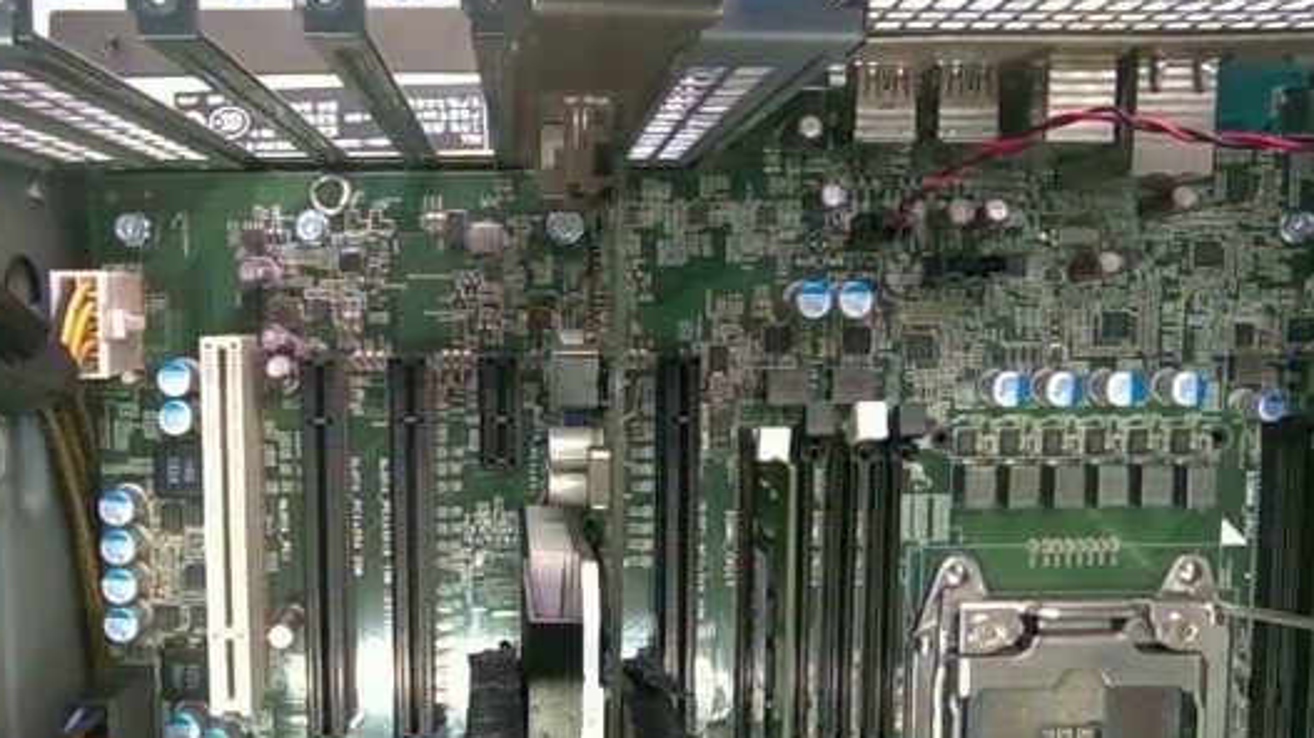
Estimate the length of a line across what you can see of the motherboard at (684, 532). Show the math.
True size: about 26.9 cm
Edge pixels: (111, 577), (1259, 488)
Size in the image = sqrt((1259 - 111)^2 + (577 - 488)^2) = 1151 px
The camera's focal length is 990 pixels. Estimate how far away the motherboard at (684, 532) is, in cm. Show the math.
Depth = focal length * true size / size in the image = 990 * 26.9 / 1151 = 23.1 cm
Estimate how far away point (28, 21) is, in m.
0.119
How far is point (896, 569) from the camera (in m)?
0.229
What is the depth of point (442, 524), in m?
0.231
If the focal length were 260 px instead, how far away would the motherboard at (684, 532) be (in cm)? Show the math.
Depth = focal length * true size / size in the image = 260 * 26.9 / 1151 = 6.1 cm
